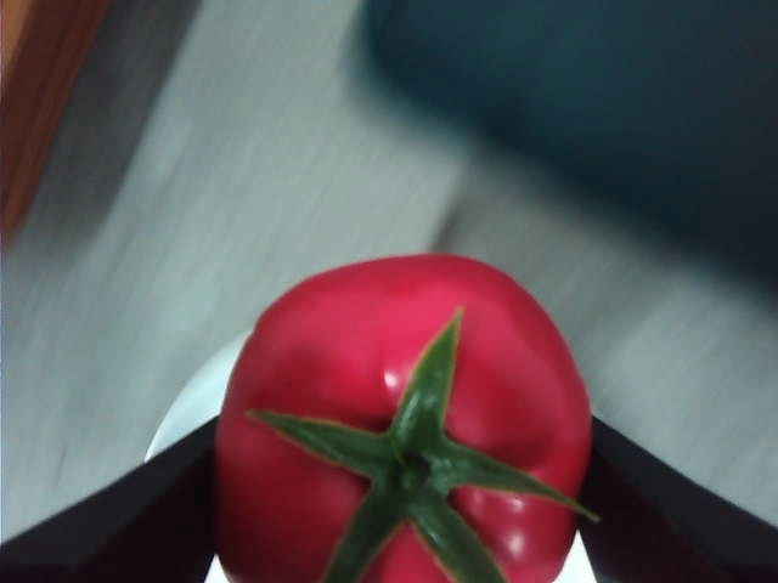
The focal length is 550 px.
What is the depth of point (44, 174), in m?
0.223
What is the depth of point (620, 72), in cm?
17.9
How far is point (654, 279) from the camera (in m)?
0.185
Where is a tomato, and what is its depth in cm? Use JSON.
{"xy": [404, 436], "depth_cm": 8.7}
